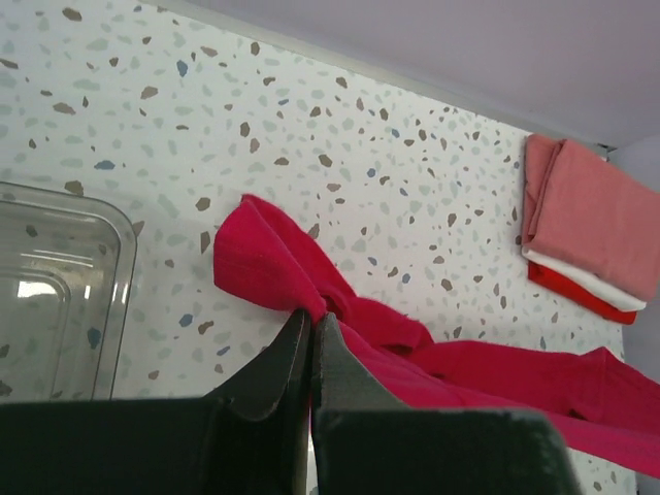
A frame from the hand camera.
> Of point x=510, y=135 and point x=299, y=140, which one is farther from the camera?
Point x=510, y=135 is further away.
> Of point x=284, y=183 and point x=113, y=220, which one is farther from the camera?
Point x=284, y=183 is further away.
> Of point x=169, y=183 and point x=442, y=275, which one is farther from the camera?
Point x=442, y=275 is further away.
